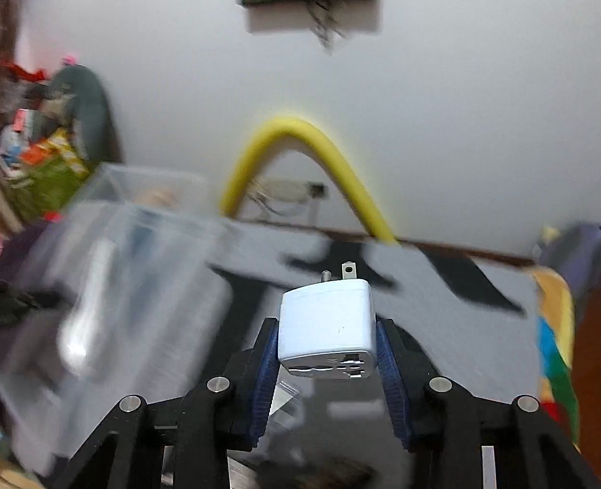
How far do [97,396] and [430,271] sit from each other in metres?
0.333

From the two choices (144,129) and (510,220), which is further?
(144,129)

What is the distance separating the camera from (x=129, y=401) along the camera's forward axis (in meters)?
0.068

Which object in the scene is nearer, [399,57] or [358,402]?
[358,402]

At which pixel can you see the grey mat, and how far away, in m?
(453, 335), 0.215 m

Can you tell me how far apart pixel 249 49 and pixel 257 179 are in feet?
1.741

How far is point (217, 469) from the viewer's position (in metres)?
0.050

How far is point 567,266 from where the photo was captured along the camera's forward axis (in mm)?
763

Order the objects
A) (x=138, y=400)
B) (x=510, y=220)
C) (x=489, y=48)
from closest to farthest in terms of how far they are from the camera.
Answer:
1. (x=138, y=400)
2. (x=489, y=48)
3. (x=510, y=220)

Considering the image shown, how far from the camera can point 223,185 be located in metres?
1.282

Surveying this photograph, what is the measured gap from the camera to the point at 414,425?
63 mm

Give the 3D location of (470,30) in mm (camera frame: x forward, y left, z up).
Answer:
(607, -483, 644)

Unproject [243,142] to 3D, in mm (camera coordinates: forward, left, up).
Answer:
(1108, 226, 398)

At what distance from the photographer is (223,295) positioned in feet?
0.857

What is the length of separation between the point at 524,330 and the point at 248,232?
11.41 inches

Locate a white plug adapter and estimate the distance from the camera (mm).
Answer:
[329, 325], 107 mm

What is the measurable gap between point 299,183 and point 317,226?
21.8 centimetres

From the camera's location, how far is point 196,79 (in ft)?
3.163

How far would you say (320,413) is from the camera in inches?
7.50
